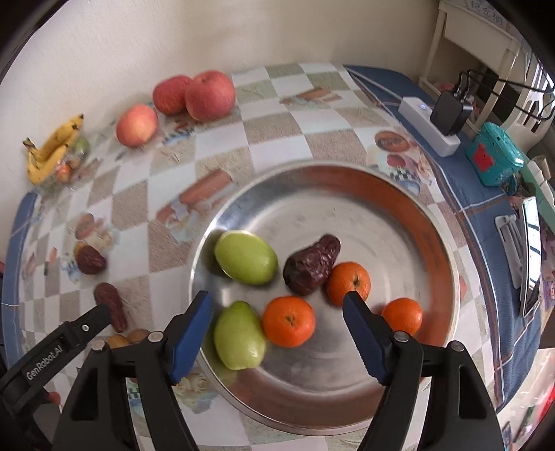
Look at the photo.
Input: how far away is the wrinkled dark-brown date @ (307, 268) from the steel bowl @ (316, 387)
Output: about 100 millimetres
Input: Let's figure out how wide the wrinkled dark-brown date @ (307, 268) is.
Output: about 27 millimetres
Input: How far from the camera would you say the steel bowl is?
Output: about 139 millimetres
